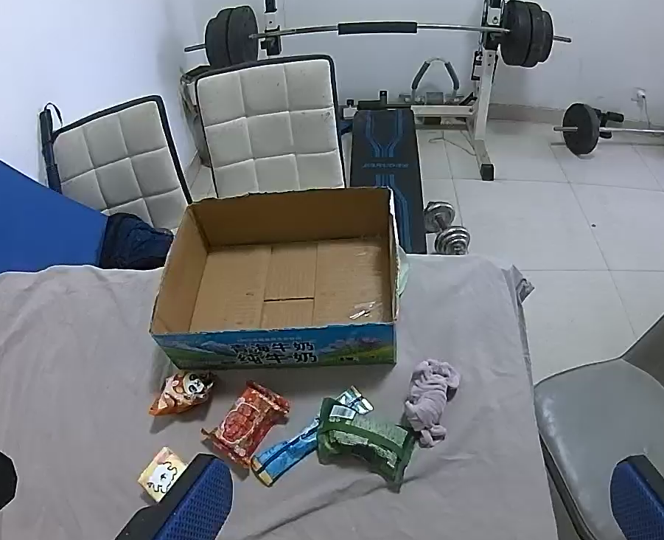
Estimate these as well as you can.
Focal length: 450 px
Input: What's the camera depth reading for the spot at (199,243)?
(A) 74.3 cm (B) 159.1 cm (C) 34.6 cm (D) 16.2 cm
Output: A
Input: Does the spot at (167,518) sit beyond the 5 cm mark from the camera?
(A) No (B) Yes
Output: B
Input: Tell me if the spot at (518,43) is beyond 300 cm from the camera.
(A) No (B) Yes
Output: A
Input: The spot at (530,158) farther than the spot at (462,224) by?
(A) 29.9 cm (B) 43.4 cm
Output: A
Input: By how much does the camera's distance to the spot at (637,403) exceed its distance to the spot at (654,524)?
(A) 25.8 cm (B) 69.9 cm (C) 42.5 cm (D) 15.7 cm
Output: B
Input: Can you measure the spot at (199,243) to the spot at (518,43)?
(A) 158.1 cm (B) 729.4 cm (C) 1566.5 cm (D) 339.6 cm
Output: A
